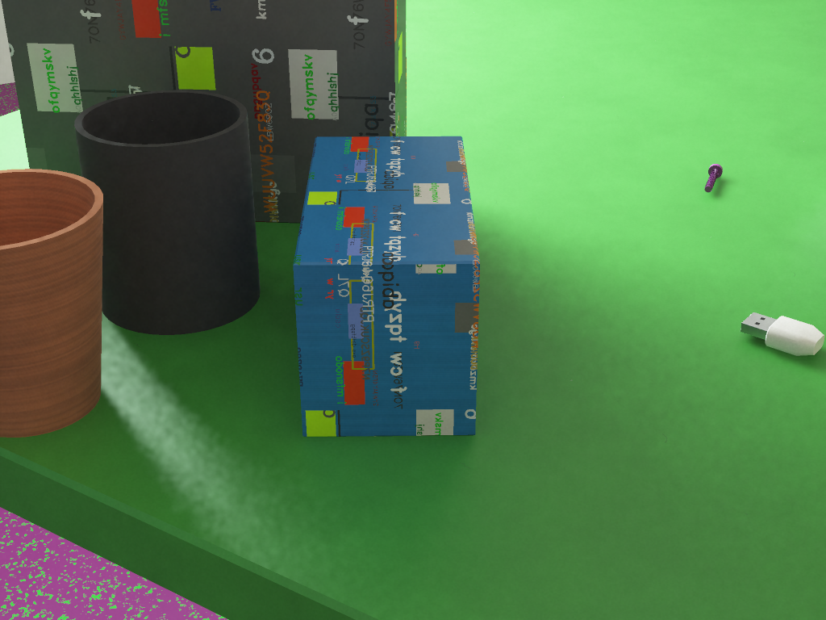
Can you estimate how far the point at (416, 387) is from the bolt at (713, 174)?
=> 29.0 centimeters
Identify the one closer to the camera: the box at (387, 289) or the USB stick at (784, 334).
=> the box
what is distance of the bolt at (713, 174) to the camera
=> 63.9 centimeters
Distance of the mug at (173, 209) from the lens?
=> 47.2 centimeters
Tell me the distance from the viewpoint to the point at (483, 273).
=> 54.9 centimeters
Could you work out the distance between the USB stick at (784, 334) and the mug at (173, 209)?
=> 25.3 centimeters
